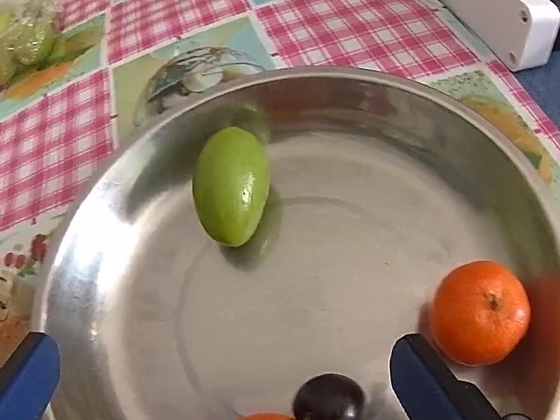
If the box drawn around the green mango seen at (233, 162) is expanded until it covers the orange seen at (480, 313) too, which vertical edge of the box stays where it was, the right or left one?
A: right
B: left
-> B
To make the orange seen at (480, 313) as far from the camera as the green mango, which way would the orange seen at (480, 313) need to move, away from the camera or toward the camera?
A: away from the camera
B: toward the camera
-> A
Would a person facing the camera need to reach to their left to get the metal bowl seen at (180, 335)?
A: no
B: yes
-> A
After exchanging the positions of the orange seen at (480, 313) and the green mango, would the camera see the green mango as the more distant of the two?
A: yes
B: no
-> B
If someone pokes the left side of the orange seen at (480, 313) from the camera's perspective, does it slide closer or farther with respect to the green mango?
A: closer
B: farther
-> B
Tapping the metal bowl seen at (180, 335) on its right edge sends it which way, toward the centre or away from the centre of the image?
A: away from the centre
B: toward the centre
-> A
